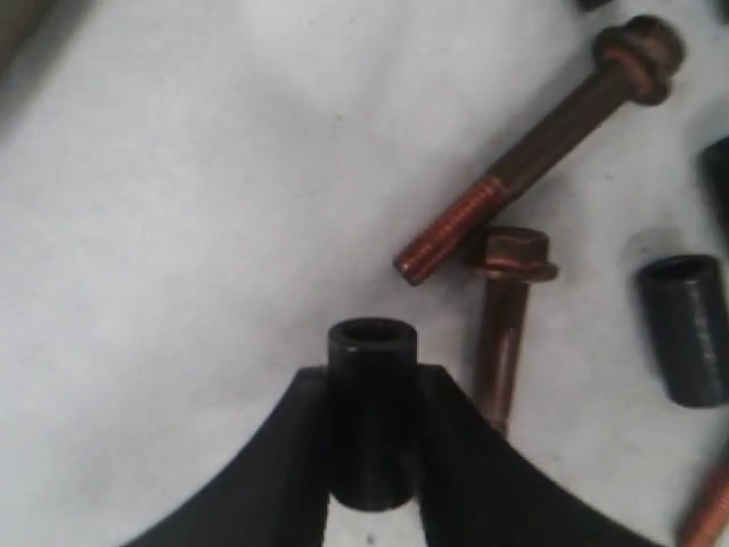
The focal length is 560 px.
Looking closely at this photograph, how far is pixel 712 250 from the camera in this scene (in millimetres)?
147

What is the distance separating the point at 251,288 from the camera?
129 millimetres

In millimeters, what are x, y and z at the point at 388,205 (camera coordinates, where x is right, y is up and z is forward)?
(6, 10, 131)

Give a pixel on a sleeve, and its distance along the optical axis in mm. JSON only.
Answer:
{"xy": [373, 393], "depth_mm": 100}

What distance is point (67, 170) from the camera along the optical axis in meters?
0.120

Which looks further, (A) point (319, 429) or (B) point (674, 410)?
(B) point (674, 410)

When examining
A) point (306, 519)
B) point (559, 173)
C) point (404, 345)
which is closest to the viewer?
point (306, 519)

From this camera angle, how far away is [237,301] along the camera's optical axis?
12.9cm

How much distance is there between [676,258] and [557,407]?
49mm

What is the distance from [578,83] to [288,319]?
88 mm

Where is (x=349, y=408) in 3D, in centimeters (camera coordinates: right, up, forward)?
(-0.3, -2.9, 10.2)

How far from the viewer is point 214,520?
0.066m

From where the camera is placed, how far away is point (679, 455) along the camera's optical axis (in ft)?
0.509

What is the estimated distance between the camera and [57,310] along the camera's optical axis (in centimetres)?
12.4

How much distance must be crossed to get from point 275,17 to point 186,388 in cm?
8.5

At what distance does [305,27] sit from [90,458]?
0.356 feet

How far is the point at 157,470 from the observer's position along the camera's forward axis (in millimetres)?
133
